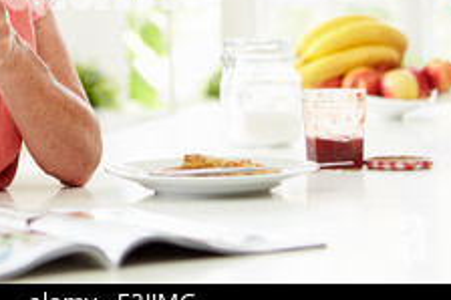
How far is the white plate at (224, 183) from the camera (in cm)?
135.0
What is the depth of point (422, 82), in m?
2.523
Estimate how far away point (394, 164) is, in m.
1.605
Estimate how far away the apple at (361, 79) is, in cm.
243.8
